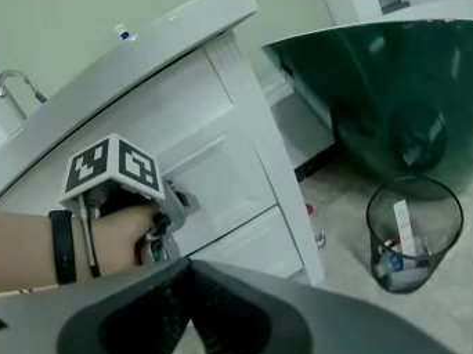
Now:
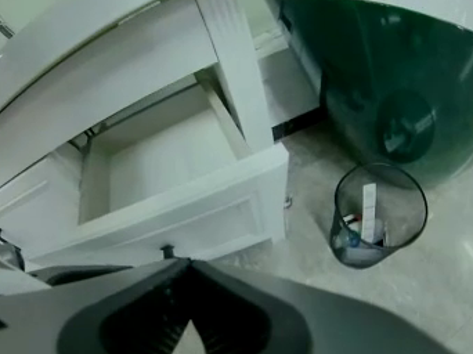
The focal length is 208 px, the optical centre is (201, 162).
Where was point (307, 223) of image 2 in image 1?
[345, 258]
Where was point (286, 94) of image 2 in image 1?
[301, 137]
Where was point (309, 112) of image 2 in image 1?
[326, 150]
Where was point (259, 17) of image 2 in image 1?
[263, 70]
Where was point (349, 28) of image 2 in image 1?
[341, 57]
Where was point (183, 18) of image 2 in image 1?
[197, 71]
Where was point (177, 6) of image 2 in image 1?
[191, 61]
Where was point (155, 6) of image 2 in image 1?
[172, 63]
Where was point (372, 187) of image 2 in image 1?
[403, 204]
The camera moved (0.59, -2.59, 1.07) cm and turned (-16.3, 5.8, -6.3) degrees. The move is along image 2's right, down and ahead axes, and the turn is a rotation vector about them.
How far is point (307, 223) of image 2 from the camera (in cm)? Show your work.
Same point in image 1: (345, 258)
Lens distortion: too large to triangulate
Depth by eye ≈ 66.2 cm
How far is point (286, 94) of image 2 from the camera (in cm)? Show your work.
Same point in image 1: (301, 137)
Lens distortion: too large to triangulate
Depth by eye ≈ 79.7 cm
